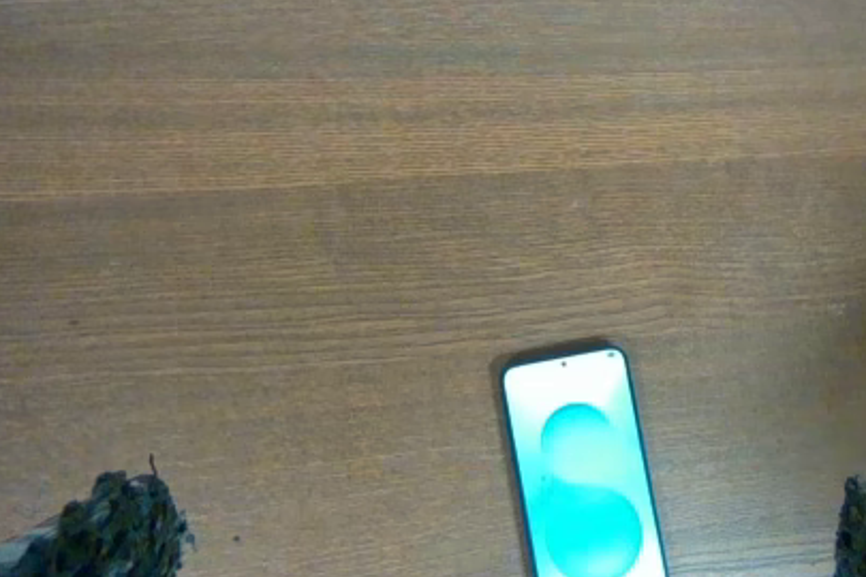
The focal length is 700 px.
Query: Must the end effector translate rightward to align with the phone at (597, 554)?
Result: Yes.
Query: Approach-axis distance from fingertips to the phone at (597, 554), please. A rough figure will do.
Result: About 21 cm.
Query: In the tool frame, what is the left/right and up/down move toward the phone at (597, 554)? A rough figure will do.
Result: Right by 4 cm, down by 24 cm.
